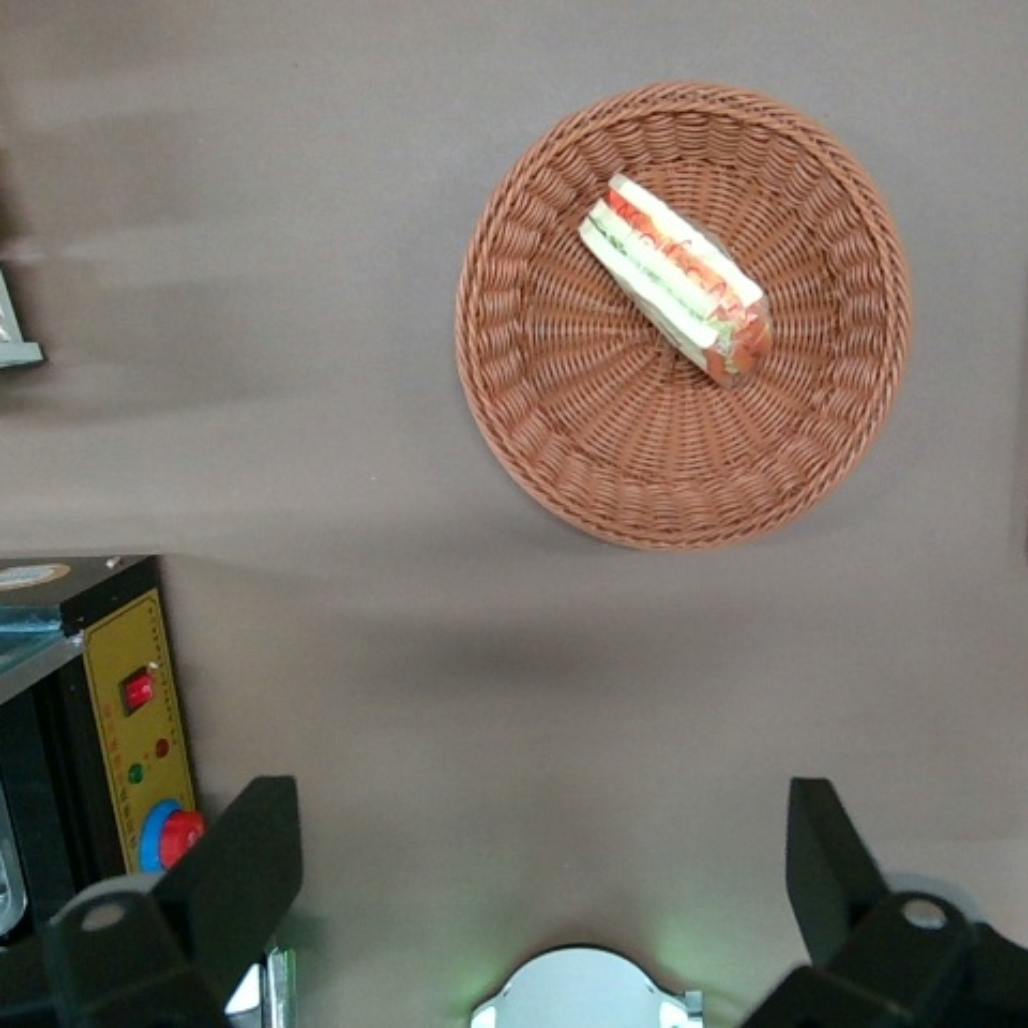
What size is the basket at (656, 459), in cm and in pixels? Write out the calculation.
Actual span ≈ 29.2 cm
Edges: (683, 84), (683, 547)
Span in the image = 547 − 84 = 463 px
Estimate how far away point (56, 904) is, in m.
0.547
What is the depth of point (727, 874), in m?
0.697
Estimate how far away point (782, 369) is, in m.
0.586
